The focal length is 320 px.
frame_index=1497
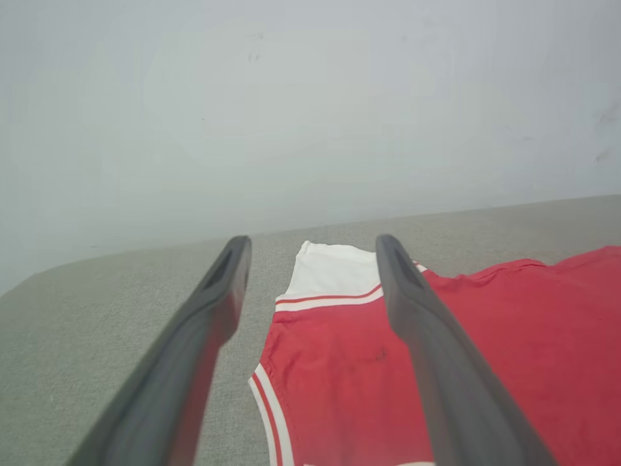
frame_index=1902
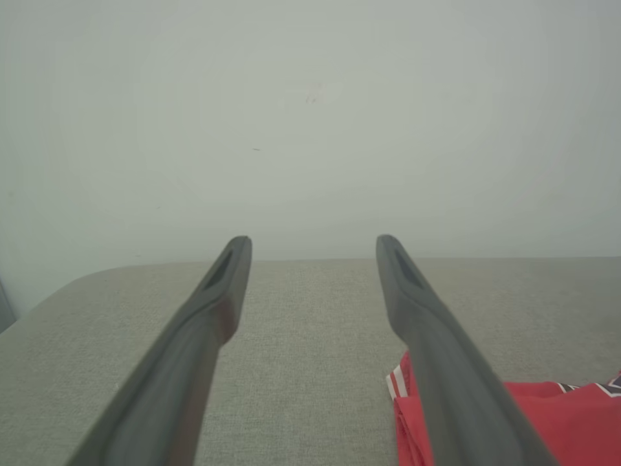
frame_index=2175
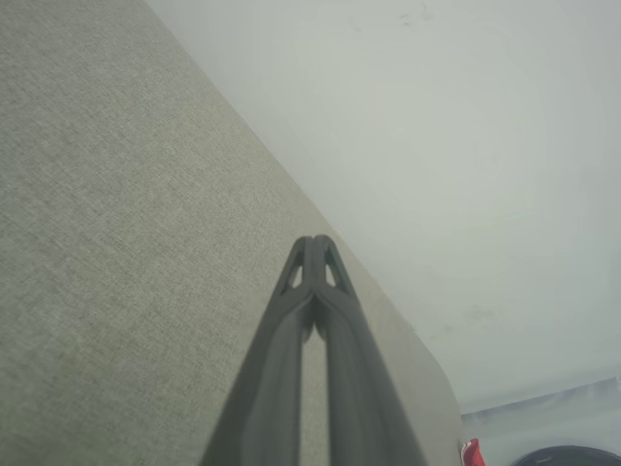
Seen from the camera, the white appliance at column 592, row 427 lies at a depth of 858 mm.
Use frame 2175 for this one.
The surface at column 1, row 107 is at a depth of 167 mm.
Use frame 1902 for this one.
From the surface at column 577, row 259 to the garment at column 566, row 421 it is 400 mm.
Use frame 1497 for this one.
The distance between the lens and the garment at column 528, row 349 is 254 mm.
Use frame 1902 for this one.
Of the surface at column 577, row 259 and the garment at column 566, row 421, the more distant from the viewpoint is the surface at column 577, row 259.
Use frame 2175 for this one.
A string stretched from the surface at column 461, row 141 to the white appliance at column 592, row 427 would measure 958 mm.
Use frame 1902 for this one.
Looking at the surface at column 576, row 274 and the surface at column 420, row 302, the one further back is the surface at column 576, row 274.
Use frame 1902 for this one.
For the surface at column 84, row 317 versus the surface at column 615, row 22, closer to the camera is the surface at column 84, row 317.
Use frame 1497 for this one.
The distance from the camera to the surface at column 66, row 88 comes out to 524 mm.
